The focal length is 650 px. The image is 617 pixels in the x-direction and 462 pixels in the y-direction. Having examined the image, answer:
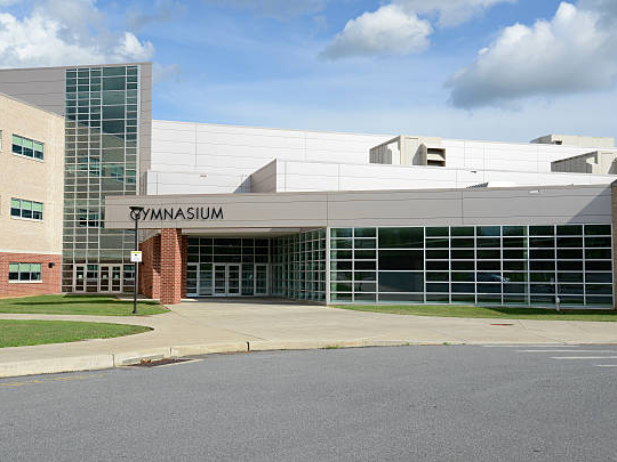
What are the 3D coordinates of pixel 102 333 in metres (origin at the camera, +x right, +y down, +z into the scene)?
(-5.19, 2.59, 16.39)

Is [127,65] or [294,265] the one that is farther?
[127,65]

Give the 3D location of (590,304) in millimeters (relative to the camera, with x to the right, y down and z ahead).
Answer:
(13038, 3385, 30095)

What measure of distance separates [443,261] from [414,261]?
143 centimetres

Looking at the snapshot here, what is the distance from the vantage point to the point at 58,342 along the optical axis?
14.3 m

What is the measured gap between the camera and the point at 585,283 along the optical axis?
99.1 ft

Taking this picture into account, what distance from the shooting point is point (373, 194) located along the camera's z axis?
32.1 meters

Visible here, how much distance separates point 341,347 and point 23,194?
114 feet

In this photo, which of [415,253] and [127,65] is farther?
[127,65]

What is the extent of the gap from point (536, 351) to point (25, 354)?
10499mm

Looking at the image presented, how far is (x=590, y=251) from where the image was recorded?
30.2 meters

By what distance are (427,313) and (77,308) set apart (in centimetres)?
1461

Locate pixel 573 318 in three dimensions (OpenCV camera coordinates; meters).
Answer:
(9.57, 3.18, 23.53)

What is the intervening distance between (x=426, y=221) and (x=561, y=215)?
6.24 meters

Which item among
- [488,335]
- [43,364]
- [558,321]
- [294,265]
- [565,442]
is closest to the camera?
[565,442]

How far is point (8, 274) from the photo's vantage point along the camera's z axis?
41.7 m

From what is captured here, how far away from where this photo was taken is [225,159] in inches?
2213

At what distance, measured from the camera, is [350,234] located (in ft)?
107

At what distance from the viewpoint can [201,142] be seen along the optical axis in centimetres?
5572

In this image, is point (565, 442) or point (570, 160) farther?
point (570, 160)

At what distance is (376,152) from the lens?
2320 inches

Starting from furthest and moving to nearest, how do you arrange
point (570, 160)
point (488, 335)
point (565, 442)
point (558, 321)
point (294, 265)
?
point (570, 160) > point (294, 265) > point (558, 321) > point (488, 335) > point (565, 442)

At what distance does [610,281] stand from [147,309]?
20.9 meters
